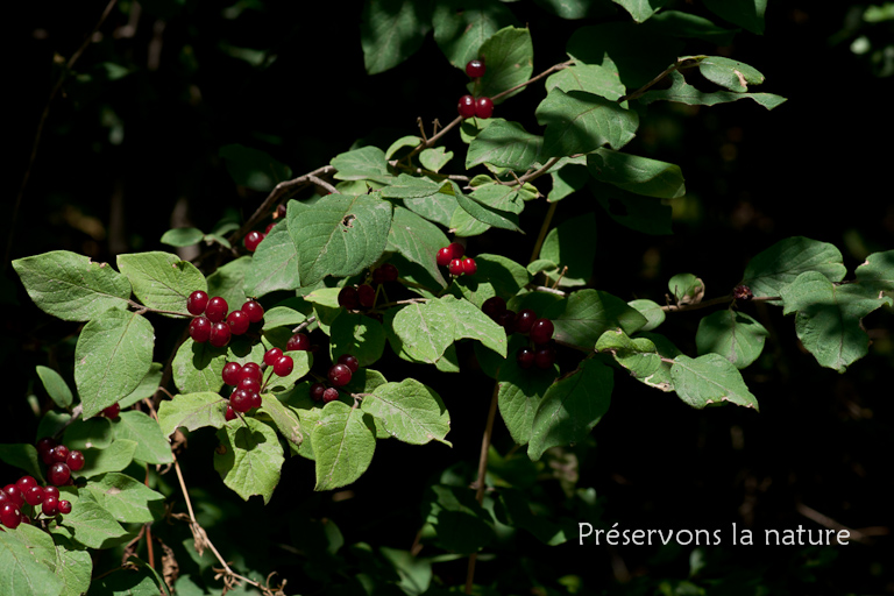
A gripper closing on the broad green leaf at (72,285) needs an opening of about 25 mm.
At its longest, the broad green leaf at (72,285) measures roughly 46 mm.
